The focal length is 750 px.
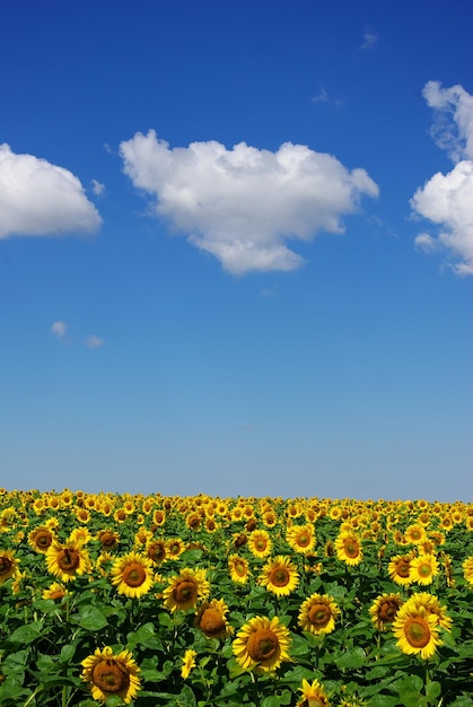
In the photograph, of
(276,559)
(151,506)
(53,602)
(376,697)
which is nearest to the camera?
(376,697)

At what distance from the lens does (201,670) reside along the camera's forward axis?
20.5ft

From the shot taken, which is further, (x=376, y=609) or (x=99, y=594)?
(x=99, y=594)

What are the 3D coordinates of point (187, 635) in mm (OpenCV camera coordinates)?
(-486, 2818, 7465)

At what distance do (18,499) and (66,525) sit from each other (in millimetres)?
8112

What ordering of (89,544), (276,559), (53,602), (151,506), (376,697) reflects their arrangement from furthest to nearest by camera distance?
1. (151,506)
2. (89,544)
3. (276,559)
4. (53,602)
5. (376,697)

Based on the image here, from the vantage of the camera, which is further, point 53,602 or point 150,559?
point 150,559

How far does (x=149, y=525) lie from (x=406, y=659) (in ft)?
37.1

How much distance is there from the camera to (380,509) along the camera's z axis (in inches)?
906

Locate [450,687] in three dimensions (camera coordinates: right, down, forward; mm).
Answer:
(1764, 2743, 6137)

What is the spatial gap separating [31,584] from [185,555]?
2.16 meters

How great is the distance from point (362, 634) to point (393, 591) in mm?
1767

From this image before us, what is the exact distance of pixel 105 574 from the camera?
9.28 m

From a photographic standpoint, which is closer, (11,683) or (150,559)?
(11,683)

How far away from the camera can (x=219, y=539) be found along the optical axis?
12547mm

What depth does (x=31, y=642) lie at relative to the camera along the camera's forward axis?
654 cm

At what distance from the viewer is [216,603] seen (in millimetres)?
6715

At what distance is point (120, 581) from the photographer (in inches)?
305

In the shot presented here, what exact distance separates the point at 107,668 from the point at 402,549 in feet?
30.1

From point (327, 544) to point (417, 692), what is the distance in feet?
18.0

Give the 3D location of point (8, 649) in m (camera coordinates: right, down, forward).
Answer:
(-2.03, 2.64, 6.65)

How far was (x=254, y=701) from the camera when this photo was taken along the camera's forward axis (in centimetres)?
584

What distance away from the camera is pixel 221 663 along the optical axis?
22.2ft
